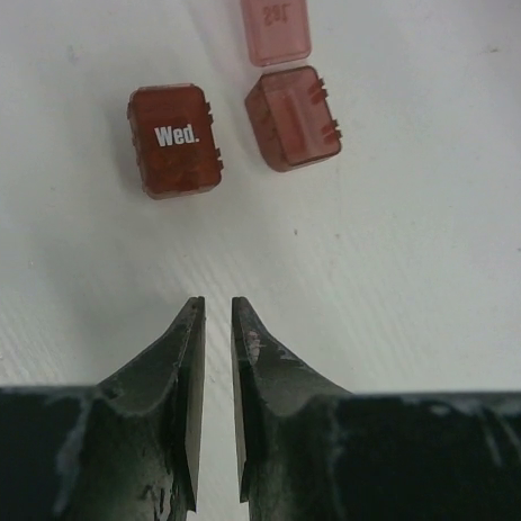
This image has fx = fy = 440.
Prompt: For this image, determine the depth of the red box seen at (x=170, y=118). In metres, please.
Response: 0.156

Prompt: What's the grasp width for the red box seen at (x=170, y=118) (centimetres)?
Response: 2.8

